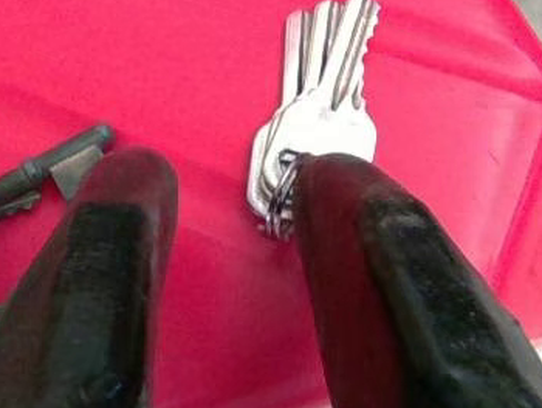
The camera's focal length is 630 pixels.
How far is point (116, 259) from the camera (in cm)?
7.2
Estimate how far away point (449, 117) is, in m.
0.124
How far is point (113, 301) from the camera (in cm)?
6.4
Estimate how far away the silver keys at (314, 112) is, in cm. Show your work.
Real size ≈ 2.0 cm
Opposite edges: (279, 103), (376, 130)
Apparent size = √((376 − 279)² + (130 − 103)²) = 101 px
Depth = focal length × real size / apparent size = 630 × 2.0 / 101 = 12.5 cm
